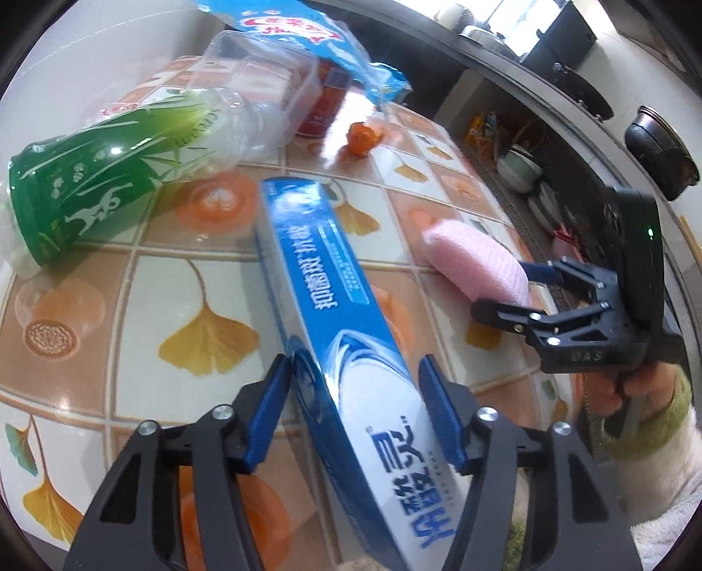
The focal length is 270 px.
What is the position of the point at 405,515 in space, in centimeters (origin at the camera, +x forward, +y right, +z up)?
(6.8, 1.8, -7.4)

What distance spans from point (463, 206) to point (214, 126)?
27.8 centimetres

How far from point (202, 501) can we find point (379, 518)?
0.194 feet

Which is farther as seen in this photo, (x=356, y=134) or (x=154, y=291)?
(x=356, y=134)

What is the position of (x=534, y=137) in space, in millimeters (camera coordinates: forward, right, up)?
(895, 867, 748)

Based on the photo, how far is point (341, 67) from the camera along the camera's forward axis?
0.173 m

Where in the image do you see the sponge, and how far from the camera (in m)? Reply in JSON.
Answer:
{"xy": [478, 259], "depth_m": 0.175}

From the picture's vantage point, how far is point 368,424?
8.8 centimetres

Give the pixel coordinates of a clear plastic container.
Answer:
(263, 88)

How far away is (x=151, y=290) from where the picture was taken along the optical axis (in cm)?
11.5

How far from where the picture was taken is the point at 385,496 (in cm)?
7.1

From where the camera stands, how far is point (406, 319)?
0.570 ft

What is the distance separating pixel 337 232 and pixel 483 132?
1080 millimetres

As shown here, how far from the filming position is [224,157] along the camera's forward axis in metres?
0.145

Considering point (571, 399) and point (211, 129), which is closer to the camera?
point (211, 129)

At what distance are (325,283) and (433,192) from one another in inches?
8.94

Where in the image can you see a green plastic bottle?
(101, 185)

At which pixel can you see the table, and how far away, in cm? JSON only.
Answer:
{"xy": [131, 307], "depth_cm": 10.5}

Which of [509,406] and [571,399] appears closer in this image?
[509,406]

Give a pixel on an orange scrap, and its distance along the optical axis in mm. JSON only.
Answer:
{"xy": [361, 136], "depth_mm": 246}

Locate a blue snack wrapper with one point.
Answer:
(306, 34)

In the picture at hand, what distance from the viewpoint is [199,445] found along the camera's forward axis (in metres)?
0.060

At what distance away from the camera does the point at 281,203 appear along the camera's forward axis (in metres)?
0.133
